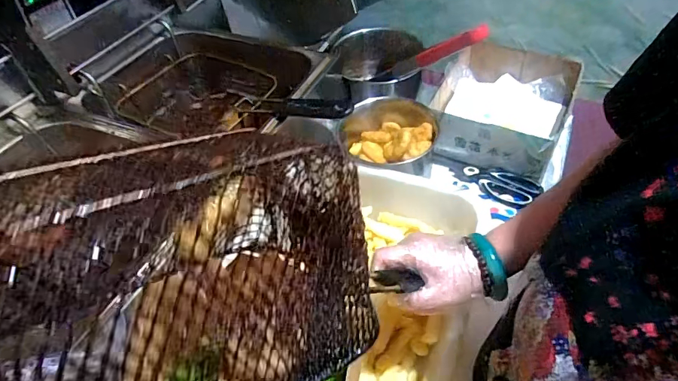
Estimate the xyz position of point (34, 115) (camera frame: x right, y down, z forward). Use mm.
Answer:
(-431, -110, 677)

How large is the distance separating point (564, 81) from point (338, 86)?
1.310 feet

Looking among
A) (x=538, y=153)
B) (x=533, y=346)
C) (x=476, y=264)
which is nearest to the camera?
(x=533, y=346)

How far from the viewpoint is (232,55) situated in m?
0.822

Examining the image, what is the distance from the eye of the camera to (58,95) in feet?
2.247

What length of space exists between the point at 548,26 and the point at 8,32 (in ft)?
2.697

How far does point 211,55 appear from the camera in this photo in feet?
2.656

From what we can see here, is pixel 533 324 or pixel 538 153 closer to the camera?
pixel 533 324

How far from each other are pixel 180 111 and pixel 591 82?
735 mm

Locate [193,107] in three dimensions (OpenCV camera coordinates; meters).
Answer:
(-0.262, -0.152, 0.826)

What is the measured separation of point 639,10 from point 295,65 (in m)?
0.594

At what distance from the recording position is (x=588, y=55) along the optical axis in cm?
69.2

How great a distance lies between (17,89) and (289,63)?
41.1cm

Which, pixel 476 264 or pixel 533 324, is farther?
pixel 476 264

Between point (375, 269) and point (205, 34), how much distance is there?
59.6 cm

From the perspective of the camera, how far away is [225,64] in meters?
0.815

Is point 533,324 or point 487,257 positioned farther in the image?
point 487,257

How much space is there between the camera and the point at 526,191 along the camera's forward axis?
636 mm

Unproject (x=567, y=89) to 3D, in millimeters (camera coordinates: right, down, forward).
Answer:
(394, -175, 710)

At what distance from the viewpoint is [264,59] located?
2.755 ft

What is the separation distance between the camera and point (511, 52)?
2.483 feet

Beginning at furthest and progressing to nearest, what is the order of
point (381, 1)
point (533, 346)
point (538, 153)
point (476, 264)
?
point (381, 1)
point (538, 153)
point (476, 264)
point (533, 346)

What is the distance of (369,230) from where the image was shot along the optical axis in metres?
0.611
